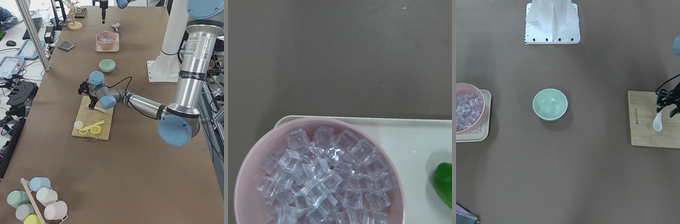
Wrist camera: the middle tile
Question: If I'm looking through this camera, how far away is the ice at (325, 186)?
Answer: I'd estimate 272 millimetres.

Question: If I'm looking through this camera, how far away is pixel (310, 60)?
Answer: I'd estimate 357 millimetres.

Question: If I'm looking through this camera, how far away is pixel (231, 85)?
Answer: I'd estimate 369 millimetres.

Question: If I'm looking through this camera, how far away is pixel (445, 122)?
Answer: I'd estimate 328 millimetres.

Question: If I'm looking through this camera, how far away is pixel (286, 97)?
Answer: I'd estimate 359 millimetres.

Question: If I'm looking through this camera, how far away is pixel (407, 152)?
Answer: I'd estimate 335 millimetres.

